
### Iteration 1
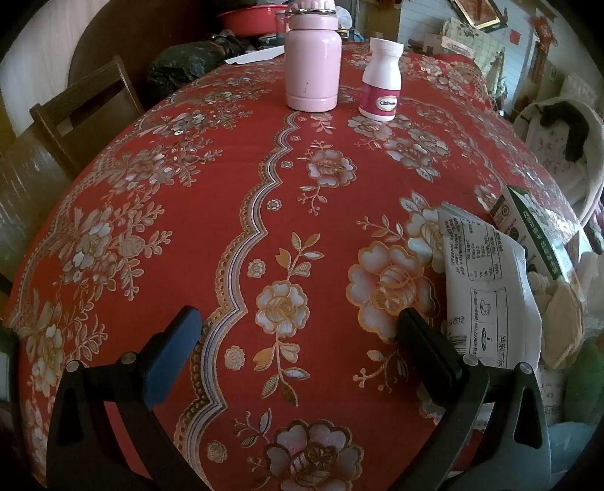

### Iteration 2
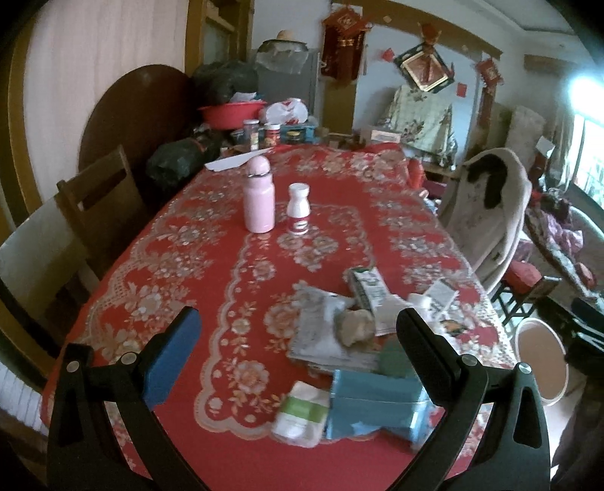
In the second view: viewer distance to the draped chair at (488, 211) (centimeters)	76
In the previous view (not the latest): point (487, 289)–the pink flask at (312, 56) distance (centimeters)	27
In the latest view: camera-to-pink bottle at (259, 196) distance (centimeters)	46
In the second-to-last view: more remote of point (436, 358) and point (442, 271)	point (442, 271)
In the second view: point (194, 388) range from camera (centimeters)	24
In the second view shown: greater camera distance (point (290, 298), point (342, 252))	point (342, 252)
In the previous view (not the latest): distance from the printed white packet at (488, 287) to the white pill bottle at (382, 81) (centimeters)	24
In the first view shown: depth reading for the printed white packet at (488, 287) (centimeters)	9
